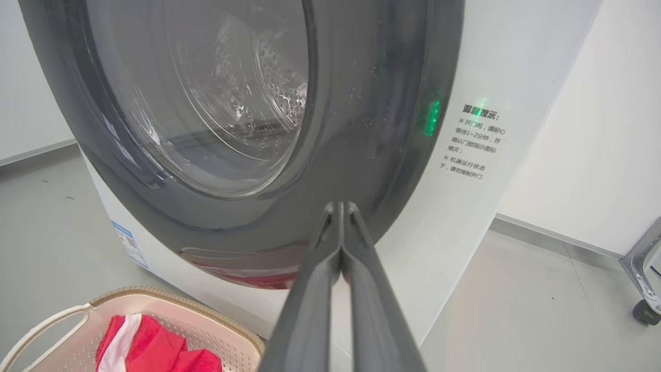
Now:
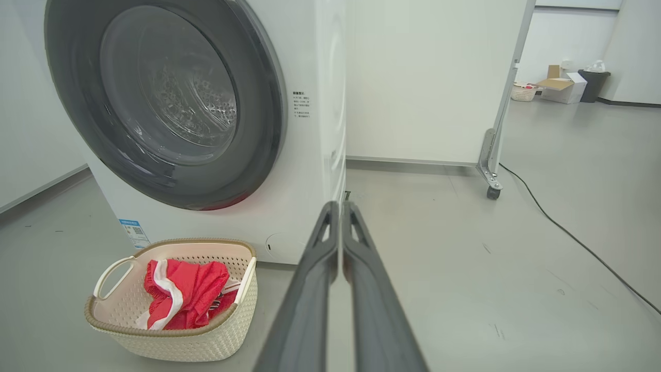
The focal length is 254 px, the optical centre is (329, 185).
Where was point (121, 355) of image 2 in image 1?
out of view
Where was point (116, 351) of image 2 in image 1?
out of view
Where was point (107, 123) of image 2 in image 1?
[92, 74]
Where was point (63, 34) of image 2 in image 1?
out of view
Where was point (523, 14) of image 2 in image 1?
out of view
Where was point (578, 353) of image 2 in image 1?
out of view
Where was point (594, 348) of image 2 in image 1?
out of view
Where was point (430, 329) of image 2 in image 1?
out of view
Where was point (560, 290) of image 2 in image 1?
out of view
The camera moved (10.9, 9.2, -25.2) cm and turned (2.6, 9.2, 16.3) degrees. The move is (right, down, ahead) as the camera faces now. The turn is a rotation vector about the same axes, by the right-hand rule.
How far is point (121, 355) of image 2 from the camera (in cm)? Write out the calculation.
Same point in image 1: out of view, so can't triangulate
Estimated depth ≈ 43.9 cm
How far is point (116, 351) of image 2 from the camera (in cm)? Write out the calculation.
Same point in image 1: out of view, so can't triangulate
Estimated depth ≈ 44.9 cm
